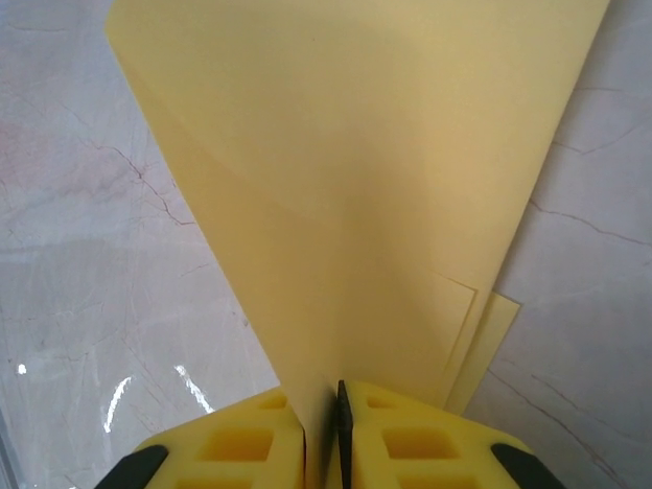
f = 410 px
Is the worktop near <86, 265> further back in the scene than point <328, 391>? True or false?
true
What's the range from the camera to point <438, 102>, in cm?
Roughly 8.9cm.
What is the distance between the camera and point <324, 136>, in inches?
Roughly 4.2in from the viewpoint.
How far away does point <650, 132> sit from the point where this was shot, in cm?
The depth is 7.0cm.
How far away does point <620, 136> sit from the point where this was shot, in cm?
Around 7.2cm.
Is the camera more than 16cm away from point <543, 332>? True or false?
false
